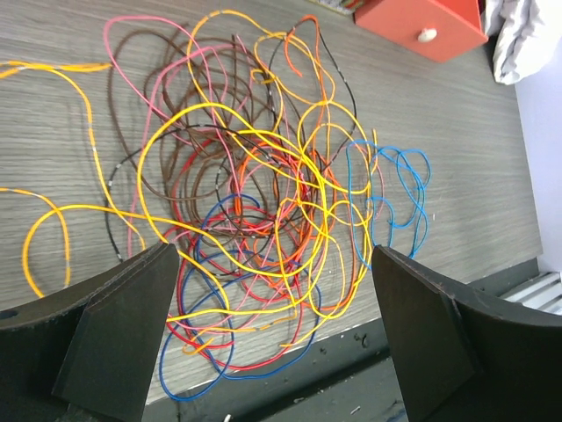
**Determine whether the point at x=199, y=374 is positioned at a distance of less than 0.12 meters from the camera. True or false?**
False

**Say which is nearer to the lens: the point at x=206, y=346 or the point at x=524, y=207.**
That would be the point at x=206, y=346.

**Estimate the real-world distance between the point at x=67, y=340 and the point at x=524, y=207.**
I get 0.725 meters.

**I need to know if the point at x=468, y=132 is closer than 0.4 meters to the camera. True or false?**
False

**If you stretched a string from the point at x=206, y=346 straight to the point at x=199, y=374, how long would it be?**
Best guess: 0.027 meters.

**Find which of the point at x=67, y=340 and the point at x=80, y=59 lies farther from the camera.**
It would be the point at x=80, y=59.

